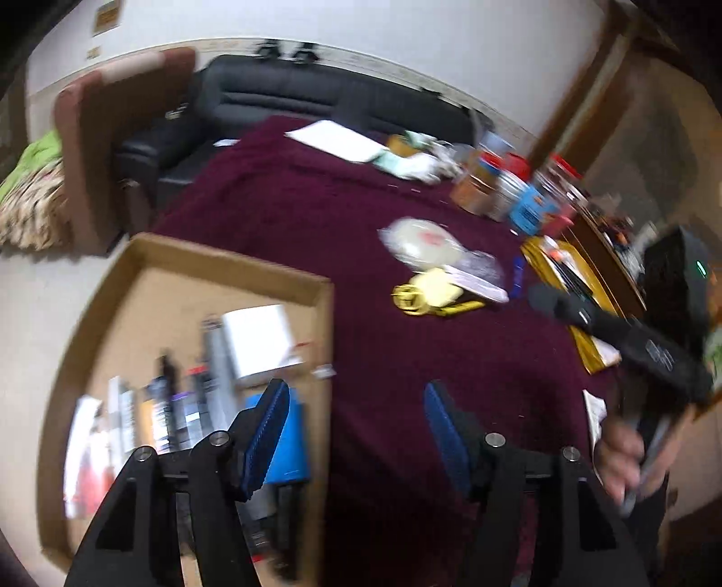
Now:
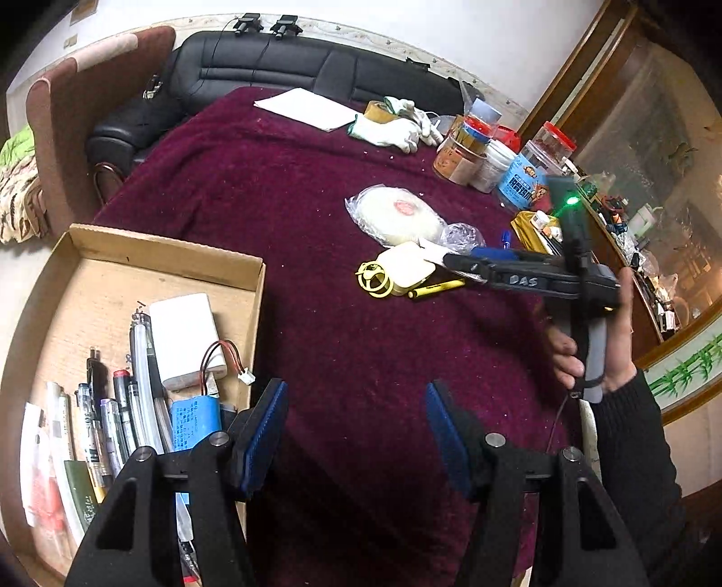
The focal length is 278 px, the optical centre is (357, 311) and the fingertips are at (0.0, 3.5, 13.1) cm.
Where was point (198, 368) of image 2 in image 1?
[274, 368]
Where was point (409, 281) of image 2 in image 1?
[438, 302]
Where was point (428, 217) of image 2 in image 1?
[452, 246]
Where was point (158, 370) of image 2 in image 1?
[232, 370]
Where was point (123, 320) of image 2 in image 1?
[191, 325]
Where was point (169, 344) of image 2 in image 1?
[246, 348]
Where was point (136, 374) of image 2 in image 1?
[212, 372]
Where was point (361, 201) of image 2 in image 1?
[392, 230]
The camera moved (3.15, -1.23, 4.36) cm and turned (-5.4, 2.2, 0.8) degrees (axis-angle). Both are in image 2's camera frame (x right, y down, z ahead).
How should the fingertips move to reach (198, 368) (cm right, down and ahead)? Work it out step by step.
In image 1: (274, 368)
Lens distortion: too large to triangulate
Depth by eye ≈ 14.7 cm
Right of the camera ≈ -9.7 cm
Down from the camera ≈ 3.5 cm
Offset = (right, down, depth) − fingertips = (-9.7, 3.5, 14.7) − (0.0, 3.5, 13.1) = (-9.7, 0.0, 1.6) cm
Would closing now pinch that exact spot? no
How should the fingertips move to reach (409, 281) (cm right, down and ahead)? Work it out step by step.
In image 1: (438, 302)
Lens distortion: too large to triangulate
Depth by eye ≈ 26.9 cm
Right of the camera = (x − centre x) × depth ÷ focal length = (409 − 357) × 26.9 ÷ 278 = 5.0 cm
Down from the camera = (y − centre y) × depth ÷ focal length = (281 − 311) × 26.9 ÷ 278 = -2.9 cm
Offset = (right, down, depth) − fingertips = (5.0, -2.9, 26.9) − (0.0, 3.5, 13.1) = (5.0, -6.4, 13.8) cm
Would closing now pinch that exact spot? no
